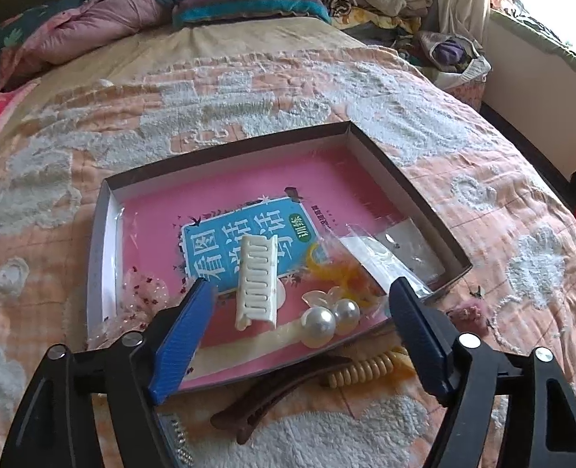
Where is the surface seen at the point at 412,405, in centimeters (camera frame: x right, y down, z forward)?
(9.4, 13.6, 17.9)

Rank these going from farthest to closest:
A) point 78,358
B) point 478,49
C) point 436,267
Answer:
point 478,49
point 436,267
point 78,358

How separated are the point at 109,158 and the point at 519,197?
584 mm

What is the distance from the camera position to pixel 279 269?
0.799 feet

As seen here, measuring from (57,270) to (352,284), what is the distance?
29.1 cm

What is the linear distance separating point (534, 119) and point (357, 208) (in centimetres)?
161.1

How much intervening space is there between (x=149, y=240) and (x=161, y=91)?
1.133 feet

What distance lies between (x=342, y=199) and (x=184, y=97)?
1.128 ft

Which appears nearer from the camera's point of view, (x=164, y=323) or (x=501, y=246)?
(x=164, y=323)

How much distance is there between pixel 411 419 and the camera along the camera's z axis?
172 mm

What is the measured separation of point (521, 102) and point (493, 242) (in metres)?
1.540

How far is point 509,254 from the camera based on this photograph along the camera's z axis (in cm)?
25.5

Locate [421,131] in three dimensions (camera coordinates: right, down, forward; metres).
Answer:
(0.206, -0.156, 0.388)

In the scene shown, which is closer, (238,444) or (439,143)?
(238,444)

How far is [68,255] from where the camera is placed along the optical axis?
0.241m

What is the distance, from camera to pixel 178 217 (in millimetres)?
279

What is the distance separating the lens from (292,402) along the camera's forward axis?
185 mm

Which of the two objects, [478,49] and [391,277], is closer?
[391,277]

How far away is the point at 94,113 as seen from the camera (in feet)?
1.319

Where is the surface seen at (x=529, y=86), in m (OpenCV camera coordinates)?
(1.323, -0.775, 0.981)

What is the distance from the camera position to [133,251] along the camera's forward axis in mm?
252

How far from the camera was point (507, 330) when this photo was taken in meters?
0.206

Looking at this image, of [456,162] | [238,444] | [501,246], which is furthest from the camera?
[456,162]
